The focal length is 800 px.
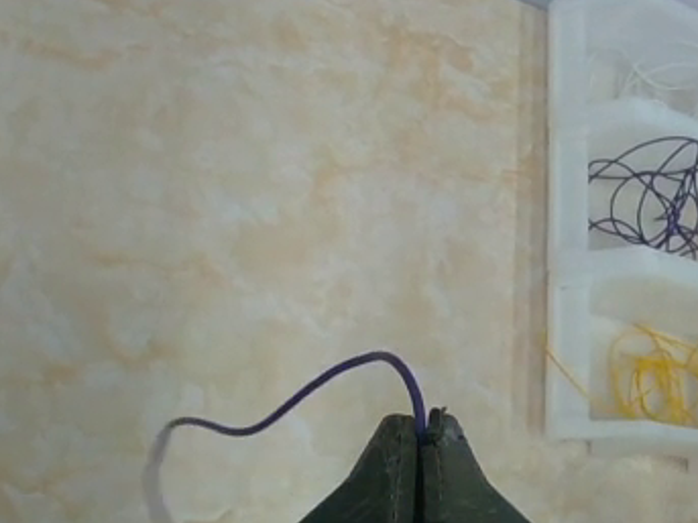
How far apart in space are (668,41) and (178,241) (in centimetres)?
44.6

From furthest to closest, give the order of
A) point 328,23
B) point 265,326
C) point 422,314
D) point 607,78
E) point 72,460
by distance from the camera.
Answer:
point 607,78
point 328,23
point 422,314
point 265,326
point 72,460

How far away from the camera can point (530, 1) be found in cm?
68.4

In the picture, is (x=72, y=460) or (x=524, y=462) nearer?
(x=72, y=460)

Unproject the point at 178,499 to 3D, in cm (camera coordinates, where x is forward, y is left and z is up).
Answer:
(43.2, 9.3, -13.0)

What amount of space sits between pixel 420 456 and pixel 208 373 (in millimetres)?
362

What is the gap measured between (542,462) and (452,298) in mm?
128

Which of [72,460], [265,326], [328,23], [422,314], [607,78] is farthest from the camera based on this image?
[607,78]

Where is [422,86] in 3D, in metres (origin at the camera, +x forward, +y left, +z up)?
(0.605, -0.056, 0.130)

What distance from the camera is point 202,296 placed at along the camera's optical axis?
18.94 inches

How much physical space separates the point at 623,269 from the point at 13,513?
393 millimetres

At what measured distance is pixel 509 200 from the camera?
0.597 meters

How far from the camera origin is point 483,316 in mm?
550

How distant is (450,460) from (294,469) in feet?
1.194

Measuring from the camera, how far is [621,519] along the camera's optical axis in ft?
1.738

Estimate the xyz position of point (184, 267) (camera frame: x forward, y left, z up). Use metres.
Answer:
(0.484, 0.097, -0.005)

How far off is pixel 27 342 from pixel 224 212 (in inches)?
5.49

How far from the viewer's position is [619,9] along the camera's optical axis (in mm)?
640

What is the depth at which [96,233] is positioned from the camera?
1.552ft

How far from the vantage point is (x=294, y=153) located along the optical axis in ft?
1.779

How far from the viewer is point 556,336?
0.526 m

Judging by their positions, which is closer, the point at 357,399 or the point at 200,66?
the point at 357,399

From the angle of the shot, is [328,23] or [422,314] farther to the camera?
[328,23]
